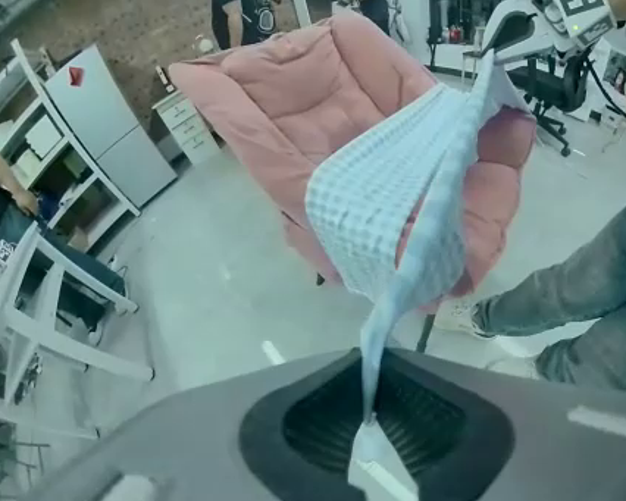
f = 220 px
What's the range from the camera to the spot at <388, 262>?
around 277 mm

How far from the camera would you say the cloth located at <384, 187> is?
around 332 mm

Compute the depth of the spot at <165, 213> in camera coordinates.
around 1895 mm

Taking depth into account, what's the distance between the cloth located at <384, 187> and the spot at <347, 75>?
around 515 mm

Is the spot at <319, 169> nearer than 500 mm to the camera or not? Reply YES or NO.
YES

What distance is there between the spot at <321, 127> and the spot at <172, 254>?
around 1405 mm

Need the closer of the spot at <412, 200> and the spot at <172, 254> to the camera.
the spot at <412, 200>

